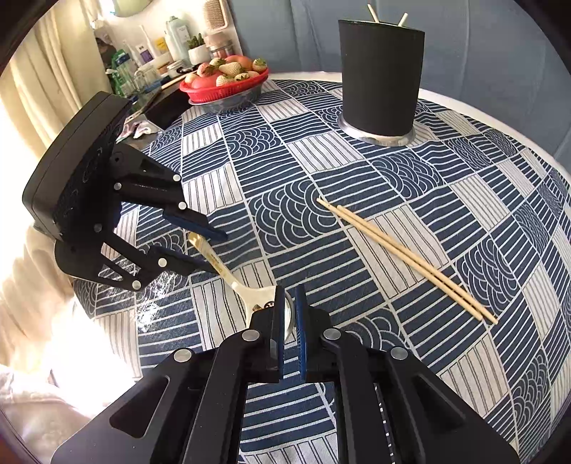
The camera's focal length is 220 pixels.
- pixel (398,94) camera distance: 19 cm
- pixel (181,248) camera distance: 21 cm
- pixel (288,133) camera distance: 29 cm
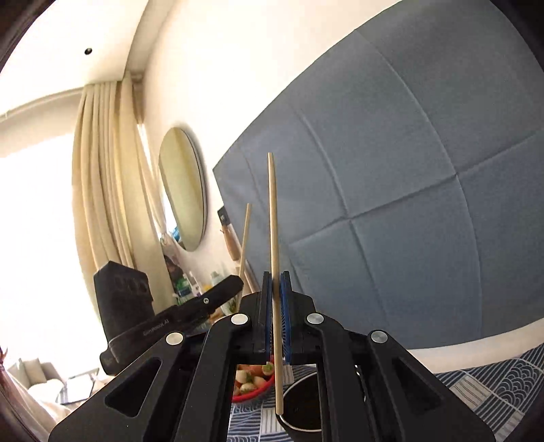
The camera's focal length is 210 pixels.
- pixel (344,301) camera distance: 41 cm
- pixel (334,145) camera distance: 35 cm
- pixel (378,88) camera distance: 25 cm
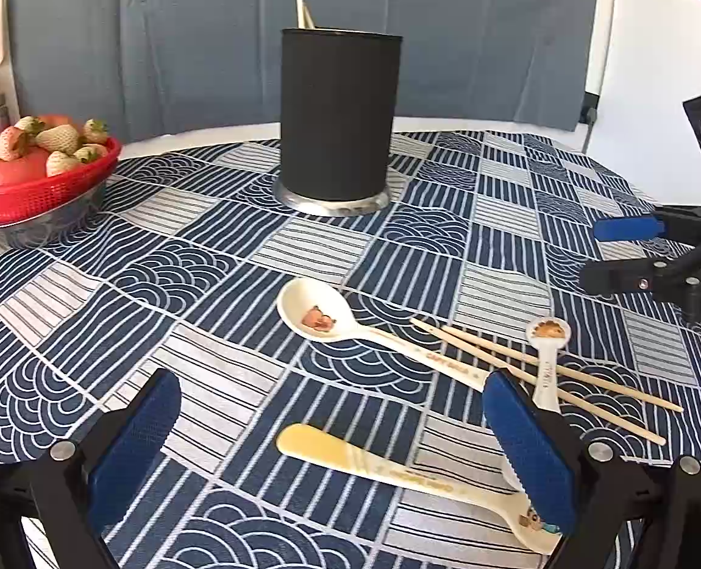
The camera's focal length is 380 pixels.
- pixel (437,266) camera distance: 28 cm
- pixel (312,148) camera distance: 30 cm
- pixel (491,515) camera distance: 14 cm
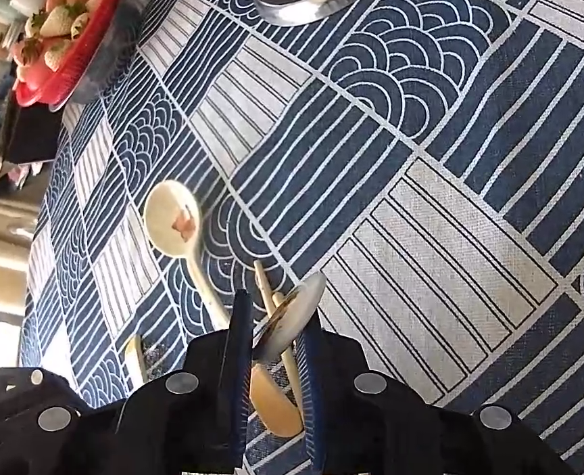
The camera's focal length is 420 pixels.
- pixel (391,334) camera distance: 15 cm
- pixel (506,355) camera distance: 12 cm
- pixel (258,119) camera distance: 22 cm
